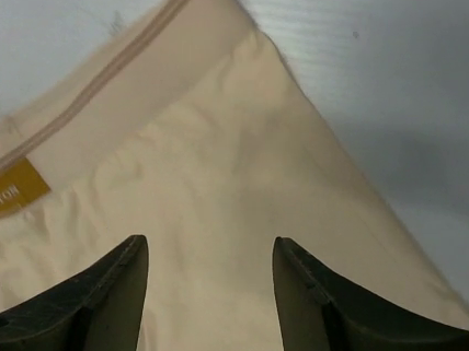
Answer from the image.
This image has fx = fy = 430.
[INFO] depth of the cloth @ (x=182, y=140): 214 millimetres
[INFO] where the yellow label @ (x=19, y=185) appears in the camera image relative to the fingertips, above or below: above
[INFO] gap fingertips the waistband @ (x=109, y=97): 106 millimetres
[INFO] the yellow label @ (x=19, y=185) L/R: left
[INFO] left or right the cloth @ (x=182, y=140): left
